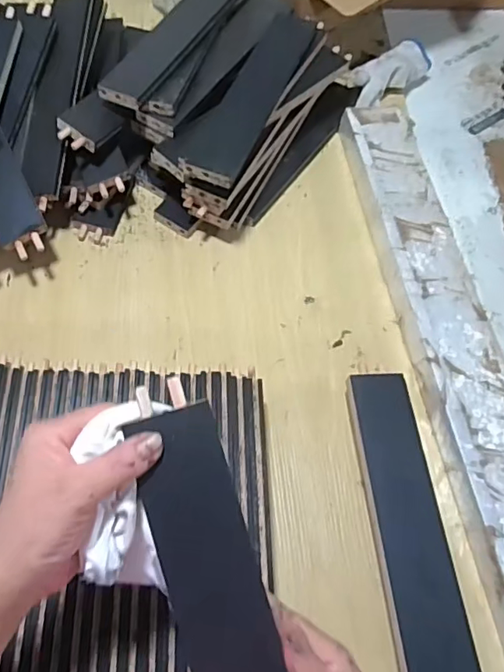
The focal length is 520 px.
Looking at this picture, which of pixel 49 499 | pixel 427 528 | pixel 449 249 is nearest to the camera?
pixel 49 499

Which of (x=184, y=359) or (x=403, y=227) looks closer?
(x=184, y=359)

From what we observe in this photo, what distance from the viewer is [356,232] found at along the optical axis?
70.6cm

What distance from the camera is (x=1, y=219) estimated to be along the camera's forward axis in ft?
1.82

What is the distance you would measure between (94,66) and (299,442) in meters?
0.55

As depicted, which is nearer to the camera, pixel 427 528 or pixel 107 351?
pixel 427 528

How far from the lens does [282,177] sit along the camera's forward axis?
0.72 metres

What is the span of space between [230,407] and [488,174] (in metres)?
0.54

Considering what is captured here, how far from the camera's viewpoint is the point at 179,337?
1.971 feet

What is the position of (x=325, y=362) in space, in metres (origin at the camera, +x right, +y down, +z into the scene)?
(0.076, 0.032, 0.609)

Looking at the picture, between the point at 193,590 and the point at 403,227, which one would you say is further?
the point at 403,227

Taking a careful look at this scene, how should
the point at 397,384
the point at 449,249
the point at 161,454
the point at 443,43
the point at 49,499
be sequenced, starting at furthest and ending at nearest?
the point at 443,43 > the point at 449,249 > the point at 397,384 > the point at 161,454 > the point at 49,499

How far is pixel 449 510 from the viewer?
1.826 ft

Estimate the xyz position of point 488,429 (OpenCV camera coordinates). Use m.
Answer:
(0.226, 0.095, 0.558)

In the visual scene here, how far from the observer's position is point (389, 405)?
551 millimetres

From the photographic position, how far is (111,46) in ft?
2.34

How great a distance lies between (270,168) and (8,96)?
33.4 cm

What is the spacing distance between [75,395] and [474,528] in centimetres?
40.5

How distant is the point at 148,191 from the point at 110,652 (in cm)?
53.2

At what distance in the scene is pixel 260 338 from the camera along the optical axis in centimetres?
61.5

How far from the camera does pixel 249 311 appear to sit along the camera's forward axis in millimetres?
631

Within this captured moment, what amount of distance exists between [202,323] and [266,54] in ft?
1.12

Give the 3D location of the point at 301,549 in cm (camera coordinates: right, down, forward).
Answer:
(4.3, 20.8, 51.4)
